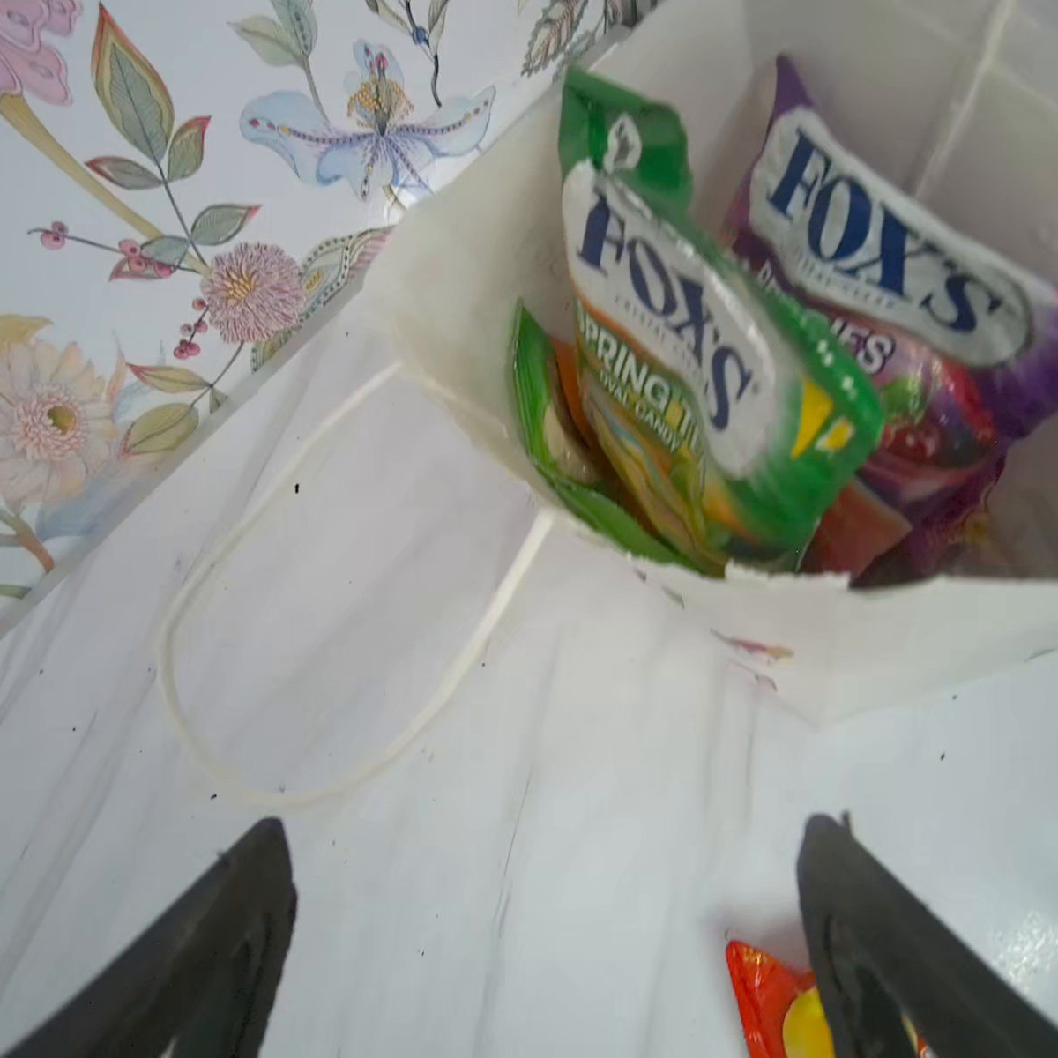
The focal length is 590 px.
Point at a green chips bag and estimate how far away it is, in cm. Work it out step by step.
Position in the image: (733, 413)
Opposite edges: (563, 183), (814, 529)
Size in the image = √((814 − 563)² + (529 − 183)²) = 427 px
True size ≈ 11.0 cm
Distance from the camera = focal length × true size / size in the image = 590 × 11.0 / 427 = 15.2 cm
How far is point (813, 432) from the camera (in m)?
0.131
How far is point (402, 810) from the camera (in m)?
0.381
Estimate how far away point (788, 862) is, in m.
0.323
